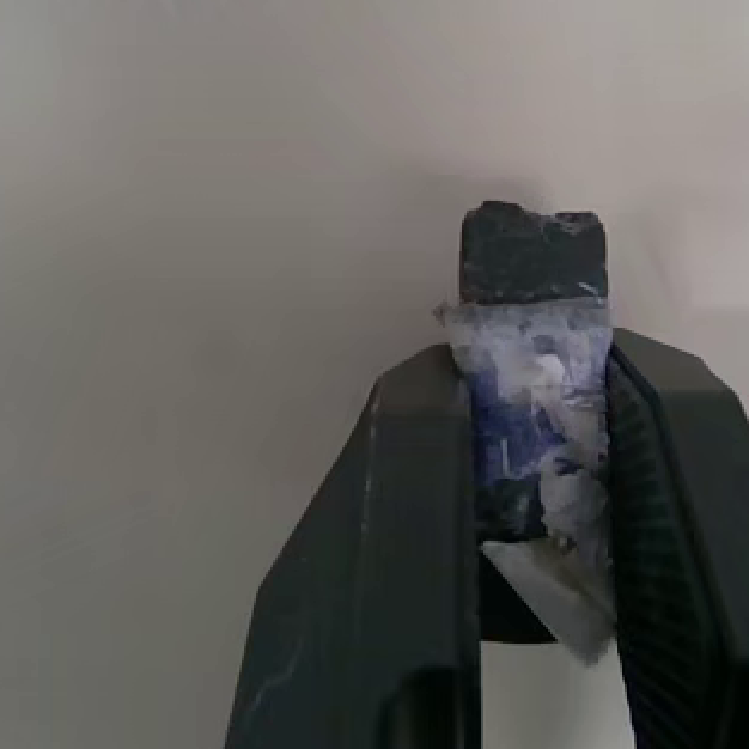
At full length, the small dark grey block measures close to 1.4 cm.
